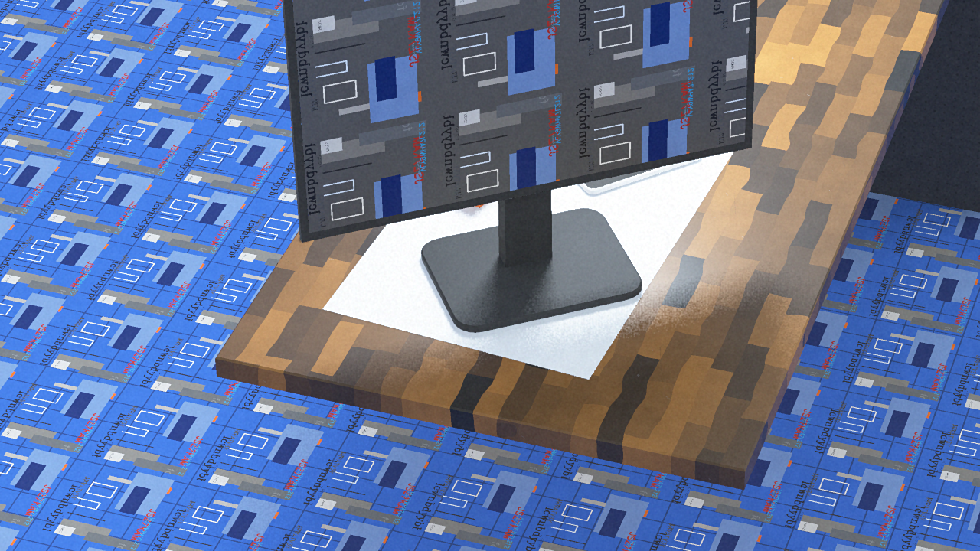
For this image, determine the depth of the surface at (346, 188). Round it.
3.3 meters
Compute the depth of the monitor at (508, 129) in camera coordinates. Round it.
3.3 meters
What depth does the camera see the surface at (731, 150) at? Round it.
3.4 meters
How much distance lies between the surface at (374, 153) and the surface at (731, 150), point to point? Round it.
0.4 meters
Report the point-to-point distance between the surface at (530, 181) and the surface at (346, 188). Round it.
0.2 meters
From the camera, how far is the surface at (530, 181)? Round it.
3.3 meters
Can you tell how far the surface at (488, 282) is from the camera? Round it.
3.4 meters
